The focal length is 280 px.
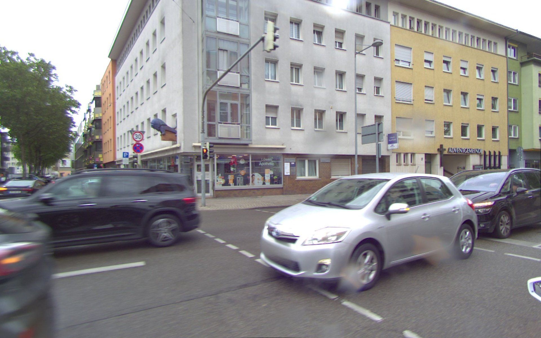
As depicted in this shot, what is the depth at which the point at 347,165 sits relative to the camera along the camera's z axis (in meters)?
21.4

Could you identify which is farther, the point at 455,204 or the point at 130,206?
the point at 130,206

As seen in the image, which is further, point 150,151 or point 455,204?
point 150,151

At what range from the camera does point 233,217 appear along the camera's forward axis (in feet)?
39.1

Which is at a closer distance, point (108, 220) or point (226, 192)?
point (108, 220)

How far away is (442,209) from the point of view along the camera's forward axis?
483 cm

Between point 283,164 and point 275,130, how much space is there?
2.27 metres

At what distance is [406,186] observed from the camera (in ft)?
15.1

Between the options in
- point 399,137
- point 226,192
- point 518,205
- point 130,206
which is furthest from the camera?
point 399,137

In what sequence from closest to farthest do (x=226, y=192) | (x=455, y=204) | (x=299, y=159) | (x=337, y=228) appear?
(x=337, y=228), (x=455, y=204), (x=226, y=192), (x=299, y=159)

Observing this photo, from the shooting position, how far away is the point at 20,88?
36.9 m

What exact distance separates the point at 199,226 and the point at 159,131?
11.8m

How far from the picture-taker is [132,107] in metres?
25.5

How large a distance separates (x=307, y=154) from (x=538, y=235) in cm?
1363

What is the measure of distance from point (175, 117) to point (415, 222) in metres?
15.1

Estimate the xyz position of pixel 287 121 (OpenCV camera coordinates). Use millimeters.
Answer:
(1003, -3212, 18758)

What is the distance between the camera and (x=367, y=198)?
5.51 metres

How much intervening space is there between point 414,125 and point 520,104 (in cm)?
1702

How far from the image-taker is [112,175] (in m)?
38.8

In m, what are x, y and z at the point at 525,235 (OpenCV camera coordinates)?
(6.52, 1.59, 7.15)

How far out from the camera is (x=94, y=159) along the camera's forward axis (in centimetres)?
4353

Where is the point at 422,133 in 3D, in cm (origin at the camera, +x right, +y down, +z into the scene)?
(1344, -326, 2484)

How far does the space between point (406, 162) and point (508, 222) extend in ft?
59.3
